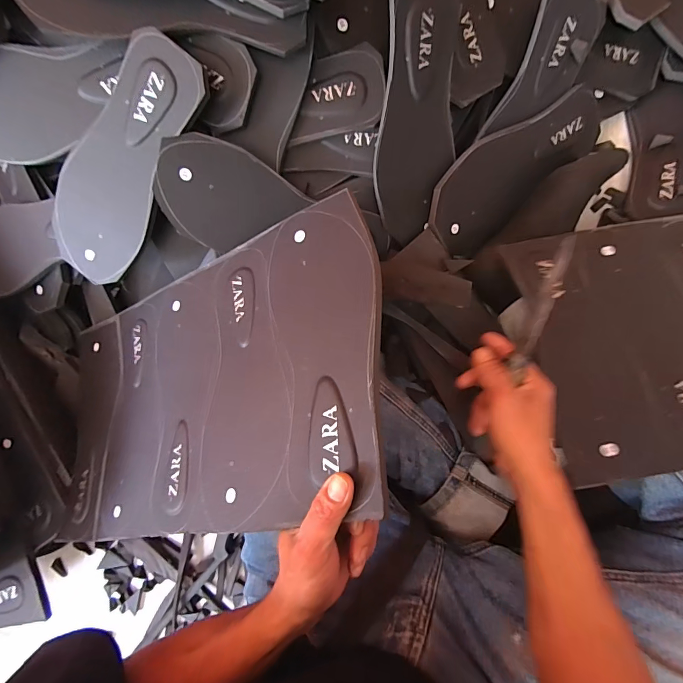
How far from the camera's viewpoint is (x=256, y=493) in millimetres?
289

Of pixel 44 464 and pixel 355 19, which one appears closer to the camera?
pixel 355 19

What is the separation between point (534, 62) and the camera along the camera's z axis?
0.416 meters

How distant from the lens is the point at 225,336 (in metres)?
0.361

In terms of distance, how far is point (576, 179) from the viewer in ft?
1.369

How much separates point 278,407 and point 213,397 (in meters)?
0.081

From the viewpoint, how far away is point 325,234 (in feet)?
1.049

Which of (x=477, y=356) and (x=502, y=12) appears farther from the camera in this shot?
(x=502, y=12)

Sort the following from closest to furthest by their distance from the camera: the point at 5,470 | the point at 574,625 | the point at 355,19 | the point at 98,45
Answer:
1. the point at 574,625
2. the point at 98,45
3. the point at 355,19
4. the point at 5,470

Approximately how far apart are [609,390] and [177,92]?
0.495 meters

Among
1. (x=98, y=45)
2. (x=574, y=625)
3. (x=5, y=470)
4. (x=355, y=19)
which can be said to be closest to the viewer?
(x=574, y=625)

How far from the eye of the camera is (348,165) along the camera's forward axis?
0.423 m

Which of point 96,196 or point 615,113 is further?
point 615,113

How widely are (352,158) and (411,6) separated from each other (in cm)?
14.1

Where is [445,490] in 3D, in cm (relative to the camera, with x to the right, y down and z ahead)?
(11.9, 17.2, 43.0)

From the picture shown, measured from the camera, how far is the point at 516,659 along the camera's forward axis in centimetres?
35.3

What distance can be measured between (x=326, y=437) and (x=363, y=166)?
12.18 inches

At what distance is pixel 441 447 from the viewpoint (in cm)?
44.3

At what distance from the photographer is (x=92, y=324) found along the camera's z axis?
0.507m

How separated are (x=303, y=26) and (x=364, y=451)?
0.381 metres

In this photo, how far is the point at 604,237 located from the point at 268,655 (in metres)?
0.513

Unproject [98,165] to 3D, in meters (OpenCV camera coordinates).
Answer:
(-0.246, -0.177, 0.378)

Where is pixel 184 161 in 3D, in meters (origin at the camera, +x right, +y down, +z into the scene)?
(-0.150, -0.173, 0.359)
